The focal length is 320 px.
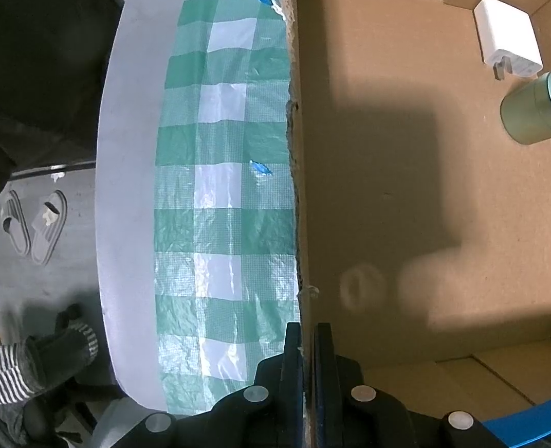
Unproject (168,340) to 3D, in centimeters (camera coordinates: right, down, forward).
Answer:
(-7.9, 8.2, 20.8)

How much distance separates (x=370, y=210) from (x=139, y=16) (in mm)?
255

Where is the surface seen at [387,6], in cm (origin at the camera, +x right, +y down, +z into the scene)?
(8.5, -17.8, 19.8)

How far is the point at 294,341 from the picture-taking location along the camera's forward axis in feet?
0.337

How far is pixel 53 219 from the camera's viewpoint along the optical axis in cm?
92.9

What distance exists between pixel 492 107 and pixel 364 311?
0.615 feet

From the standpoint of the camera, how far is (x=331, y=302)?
19.9cm

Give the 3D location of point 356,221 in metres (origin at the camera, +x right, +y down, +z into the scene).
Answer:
(0.052, -0.002, 0.199)

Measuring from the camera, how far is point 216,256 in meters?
0.205

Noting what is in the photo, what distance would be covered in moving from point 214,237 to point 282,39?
15.1 centimetres

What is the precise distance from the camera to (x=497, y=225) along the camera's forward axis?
0.191 meters

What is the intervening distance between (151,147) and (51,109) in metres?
0.535

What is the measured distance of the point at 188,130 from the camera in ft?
0.684

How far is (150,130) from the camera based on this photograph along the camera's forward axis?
0.211 metres

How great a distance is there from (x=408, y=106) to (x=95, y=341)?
3.343 ft

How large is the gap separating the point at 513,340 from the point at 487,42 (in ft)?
0.798

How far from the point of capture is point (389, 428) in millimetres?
58

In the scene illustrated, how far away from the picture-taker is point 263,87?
0.672 feet
